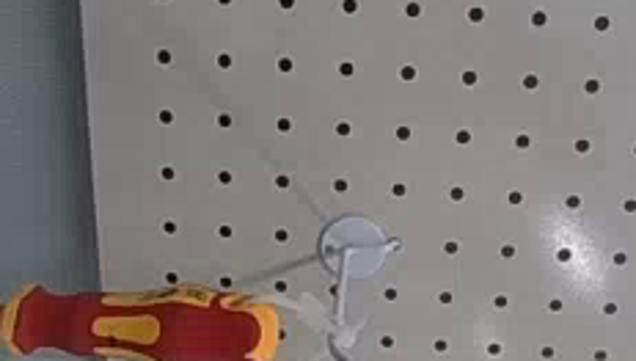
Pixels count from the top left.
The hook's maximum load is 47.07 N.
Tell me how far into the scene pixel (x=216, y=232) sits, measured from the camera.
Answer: Approximately 315 mm.
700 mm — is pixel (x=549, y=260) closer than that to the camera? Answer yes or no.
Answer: Yes.
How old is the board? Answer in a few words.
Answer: Can't tell from the photo.
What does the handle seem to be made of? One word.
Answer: Plastic
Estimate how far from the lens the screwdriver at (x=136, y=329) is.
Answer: Approximately 224 mm.
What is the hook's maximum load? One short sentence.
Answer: The hook's maximum load is 47.07 N.
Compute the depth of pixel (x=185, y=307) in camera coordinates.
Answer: Approximately 223 mm.
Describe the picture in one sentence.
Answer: A red and yellow tool handle, likely a screwdriver's, is in front of a pale pegboard with rows of dark holes and a hook on a round disc.
